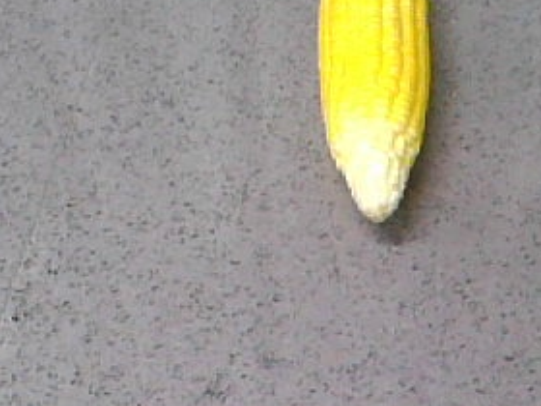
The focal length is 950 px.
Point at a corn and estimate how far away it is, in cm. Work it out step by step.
Location: (371, 10)
Opposite edges: (321, 66), (429, 66)
Apparent size = 429 - 321 = 108 px
Actual size ≈ 4.5 cm
Distance = focal length * actual size / apparent size = 950 * 4.5 / 108 = 39.6 cm
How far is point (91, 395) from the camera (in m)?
0.328
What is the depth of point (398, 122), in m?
0.368
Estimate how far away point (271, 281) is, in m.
0.362
